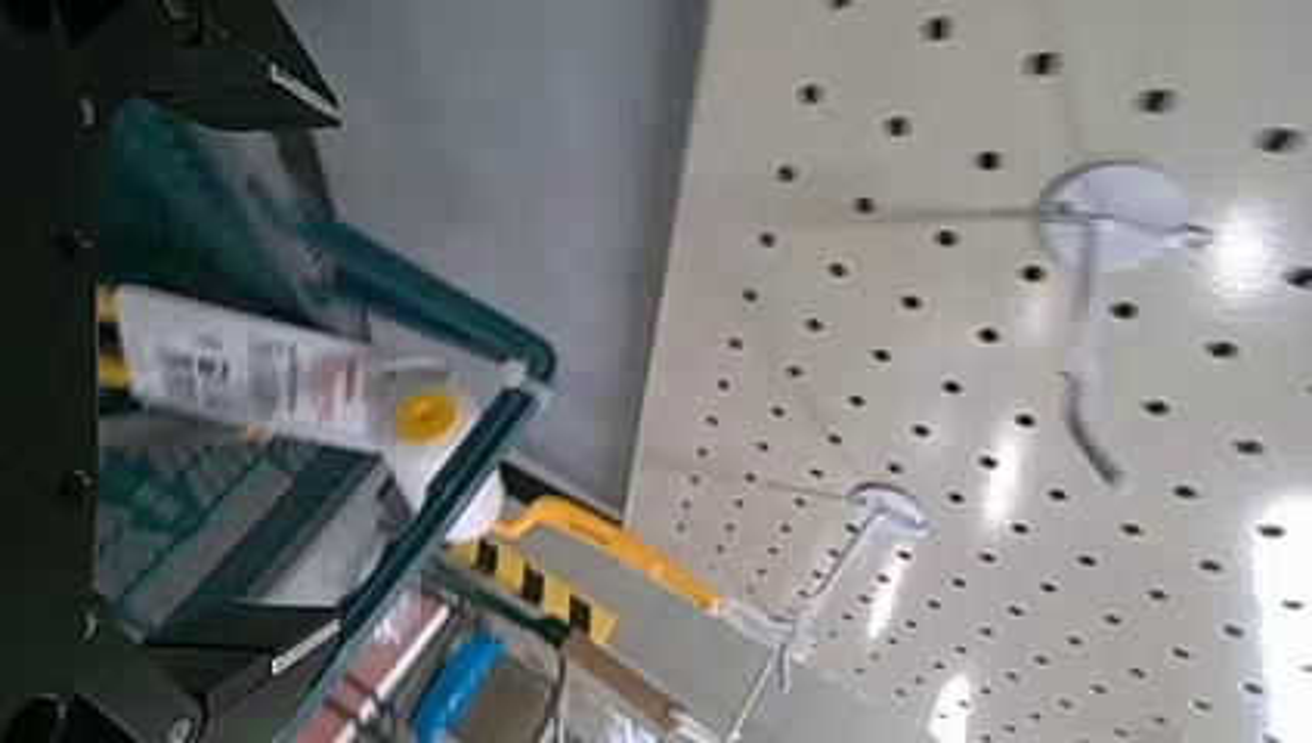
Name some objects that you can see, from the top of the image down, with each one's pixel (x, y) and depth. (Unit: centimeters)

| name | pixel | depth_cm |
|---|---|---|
| metal pegboard hook | [1100, 218] | 18.8 |
| white pegboard | [858, 286] | 24.9 |
| white labeled package | [205, 360] | 30.1 |
| yellow handled tool | [555, 512] | 31.1 |

